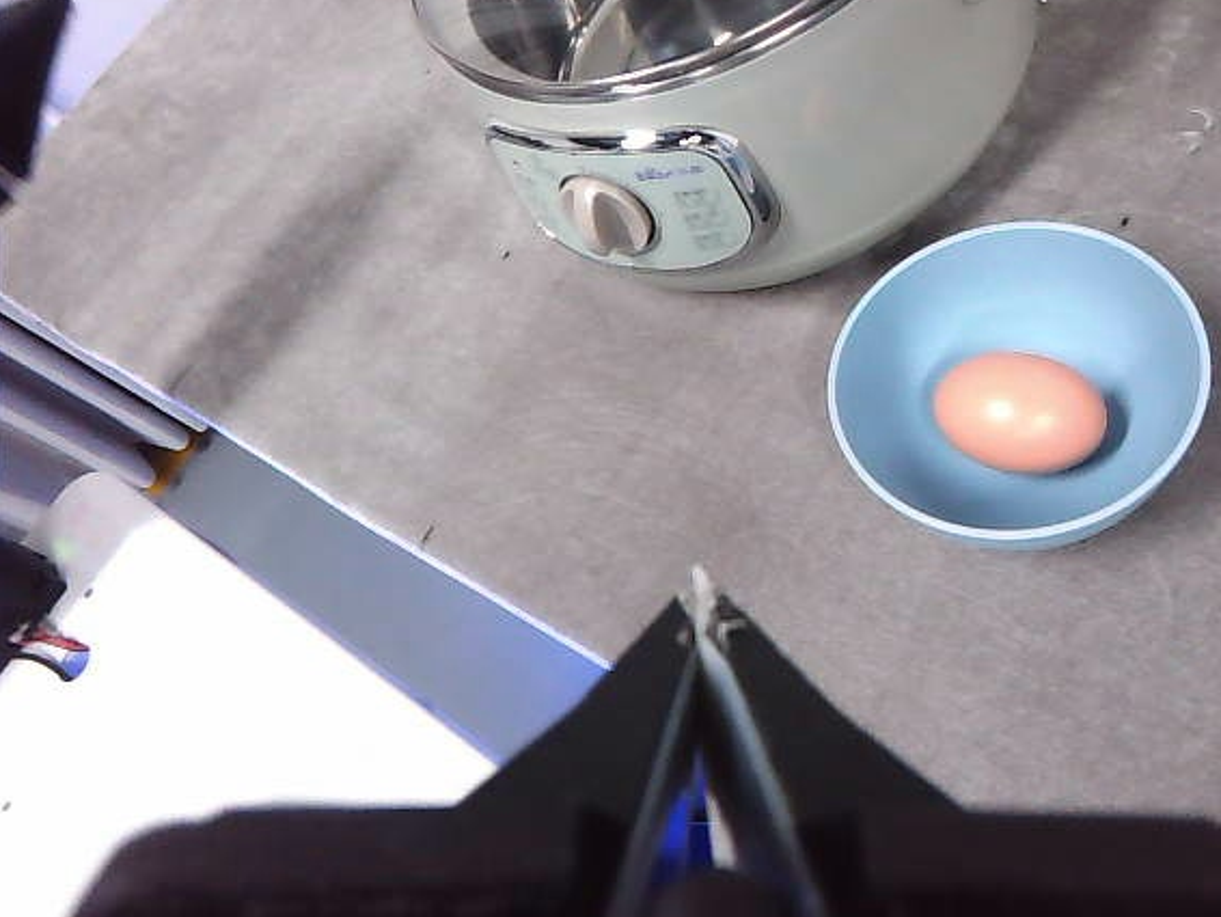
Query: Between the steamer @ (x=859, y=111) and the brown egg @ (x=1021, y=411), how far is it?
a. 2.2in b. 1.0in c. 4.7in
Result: c. 4.7in
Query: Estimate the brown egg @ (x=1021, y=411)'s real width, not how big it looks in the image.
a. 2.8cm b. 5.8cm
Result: b. 5.8cm
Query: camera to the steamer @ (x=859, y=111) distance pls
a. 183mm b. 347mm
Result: b. 347mm
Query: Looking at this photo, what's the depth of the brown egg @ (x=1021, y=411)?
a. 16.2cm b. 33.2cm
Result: b. 33.2cm
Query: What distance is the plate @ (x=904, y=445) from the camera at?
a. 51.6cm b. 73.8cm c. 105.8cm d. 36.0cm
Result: d. 36.0cm
